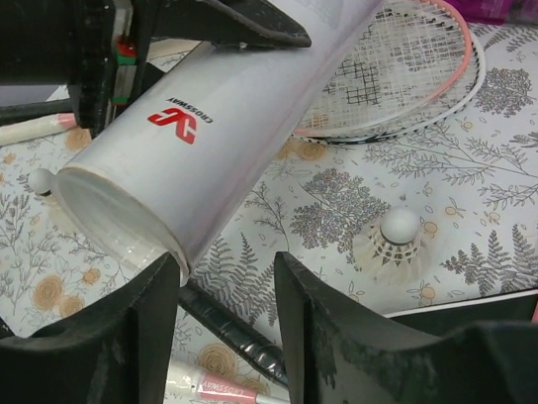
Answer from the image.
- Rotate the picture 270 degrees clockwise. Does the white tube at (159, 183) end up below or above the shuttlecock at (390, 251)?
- below
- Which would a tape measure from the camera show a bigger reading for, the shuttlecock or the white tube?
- the shuttlecock
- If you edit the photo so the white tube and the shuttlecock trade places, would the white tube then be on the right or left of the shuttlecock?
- right
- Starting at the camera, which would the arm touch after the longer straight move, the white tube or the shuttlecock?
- the shuttlecock
